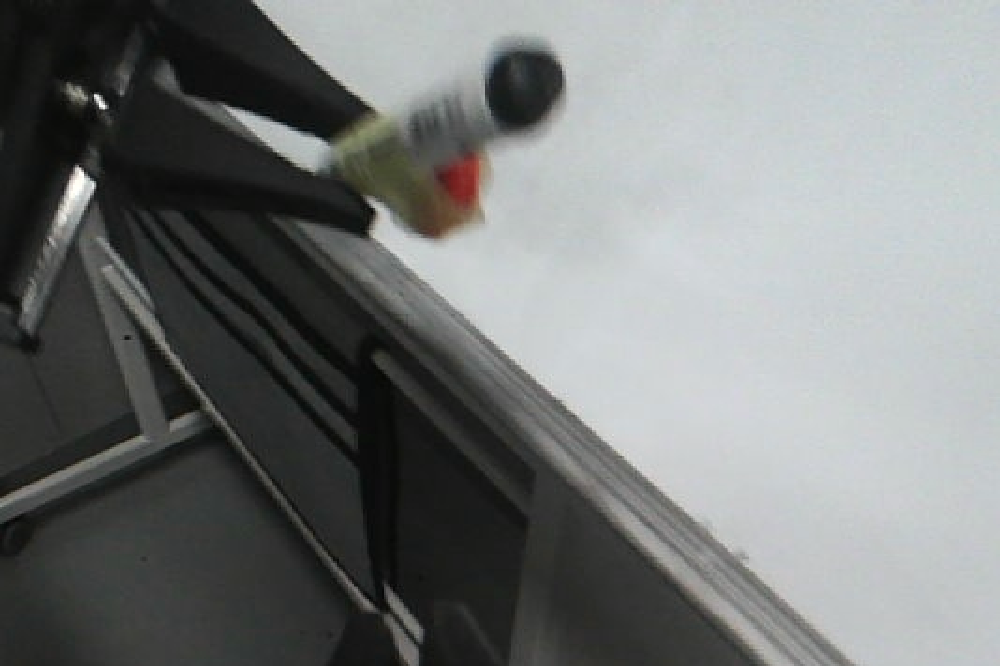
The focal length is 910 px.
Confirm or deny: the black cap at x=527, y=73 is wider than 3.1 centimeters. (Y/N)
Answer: N.
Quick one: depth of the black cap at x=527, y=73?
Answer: The camera is separated from the black cap at x=527, y=73 by 0.186 meters.
